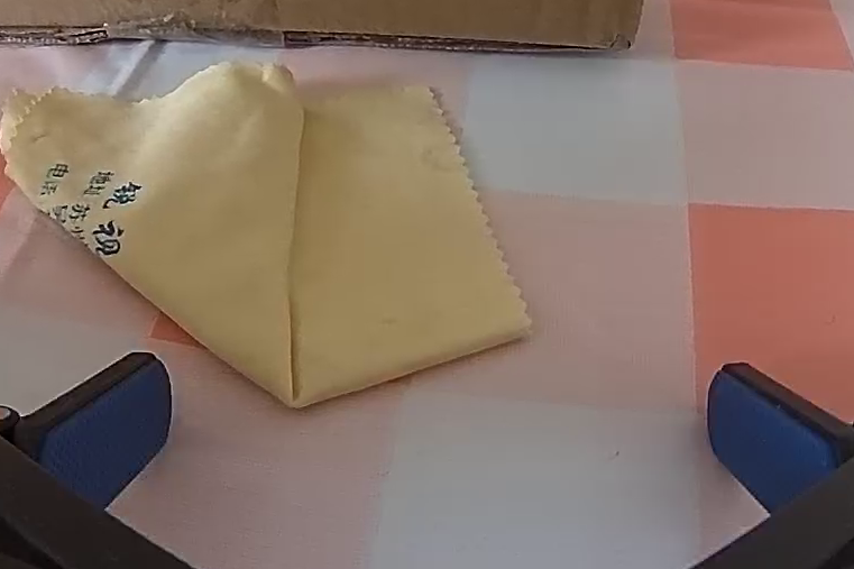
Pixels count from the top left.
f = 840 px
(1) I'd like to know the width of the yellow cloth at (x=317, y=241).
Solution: Roughly 85 mm.
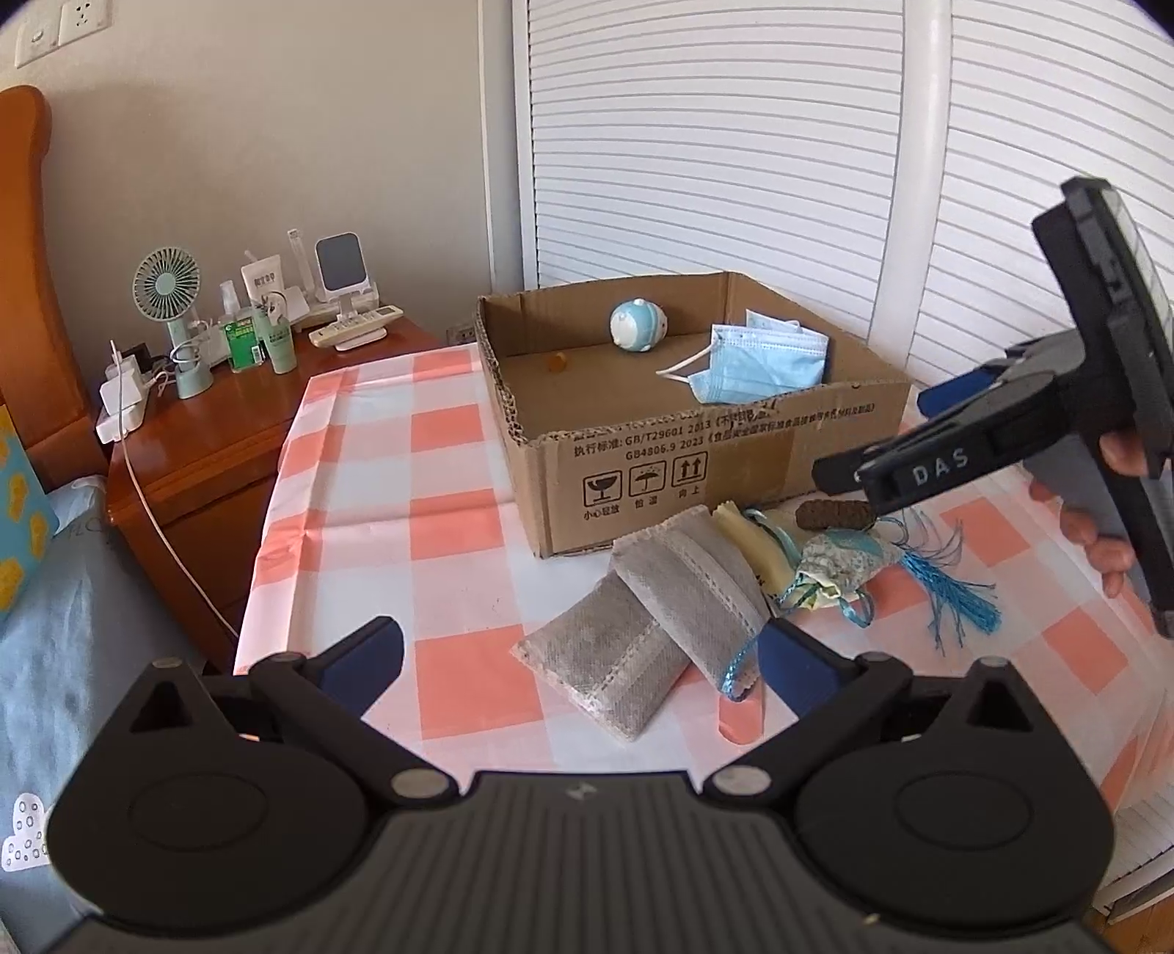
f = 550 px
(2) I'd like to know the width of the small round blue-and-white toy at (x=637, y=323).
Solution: Roughly 49 mm.
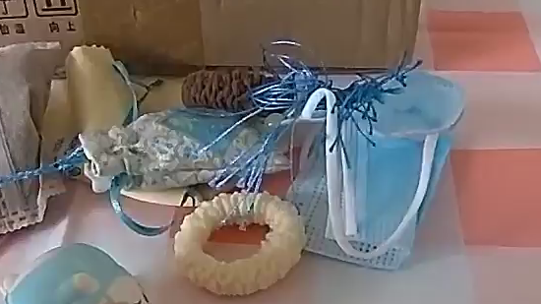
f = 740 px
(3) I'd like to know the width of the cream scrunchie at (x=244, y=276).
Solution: Roughly 46 mm.
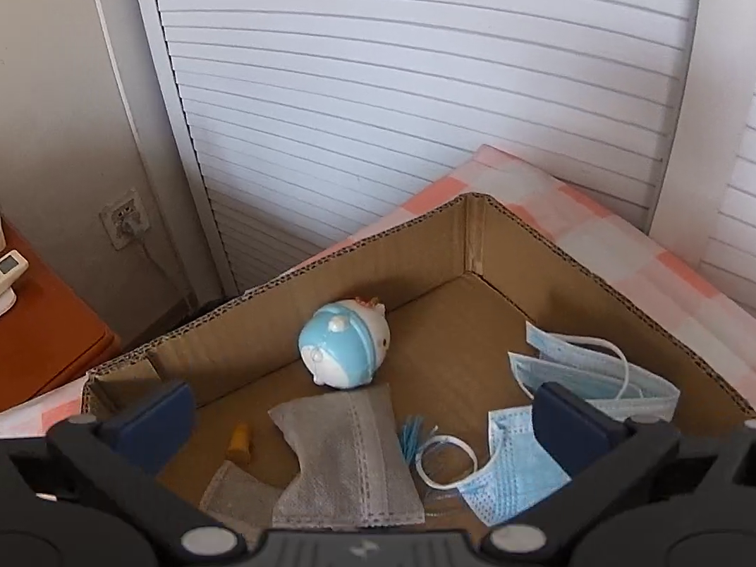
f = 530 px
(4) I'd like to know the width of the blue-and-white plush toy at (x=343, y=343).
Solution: Roughly 47 mm.
